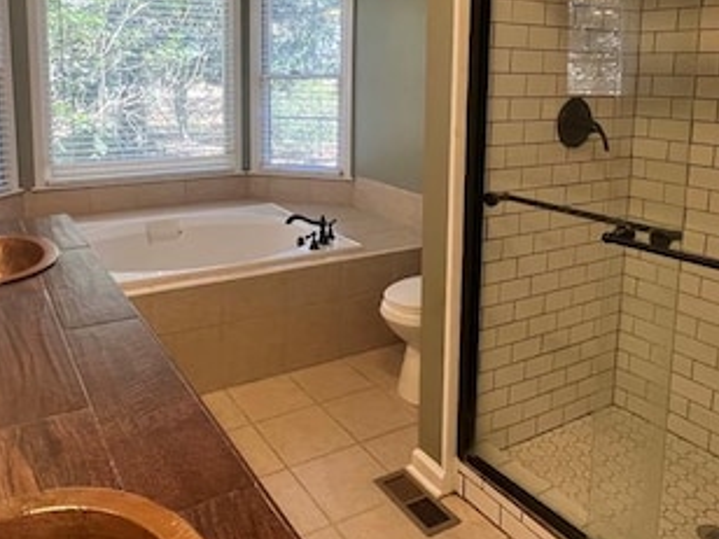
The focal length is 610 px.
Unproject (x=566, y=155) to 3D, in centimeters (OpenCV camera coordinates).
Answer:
(73, -42, 221)

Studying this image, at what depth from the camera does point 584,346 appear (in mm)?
2511

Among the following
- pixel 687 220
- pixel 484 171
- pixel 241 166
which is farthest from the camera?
pixel 241 166

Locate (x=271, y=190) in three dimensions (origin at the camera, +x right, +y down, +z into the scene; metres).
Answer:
(-0.61, -0.56, 4.10)

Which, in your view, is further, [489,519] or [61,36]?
[61,36]

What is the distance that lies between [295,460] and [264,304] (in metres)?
0.73

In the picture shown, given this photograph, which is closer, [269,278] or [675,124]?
[675,124]

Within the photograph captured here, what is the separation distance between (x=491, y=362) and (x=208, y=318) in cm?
123

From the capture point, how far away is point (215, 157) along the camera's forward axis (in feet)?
13.0

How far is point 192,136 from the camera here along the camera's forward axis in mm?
3837

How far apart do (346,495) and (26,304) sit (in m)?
1.31

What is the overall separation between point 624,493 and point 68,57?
3.29 m

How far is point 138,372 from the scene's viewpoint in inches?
45.9

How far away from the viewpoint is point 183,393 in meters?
1.10

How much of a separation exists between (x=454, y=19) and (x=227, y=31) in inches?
93.1

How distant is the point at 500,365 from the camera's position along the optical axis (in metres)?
2.28

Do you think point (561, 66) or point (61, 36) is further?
point (61, 36)

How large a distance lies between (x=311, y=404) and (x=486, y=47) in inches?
66.7

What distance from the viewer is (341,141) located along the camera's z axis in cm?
391

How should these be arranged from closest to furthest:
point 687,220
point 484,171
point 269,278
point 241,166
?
point 484,171 → point 687,220 → point 269,278 → point 241,166

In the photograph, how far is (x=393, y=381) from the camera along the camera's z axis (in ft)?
9.96

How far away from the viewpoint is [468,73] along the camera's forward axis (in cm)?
186

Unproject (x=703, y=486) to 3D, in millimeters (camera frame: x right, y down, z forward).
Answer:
(1149, 696, 2359)
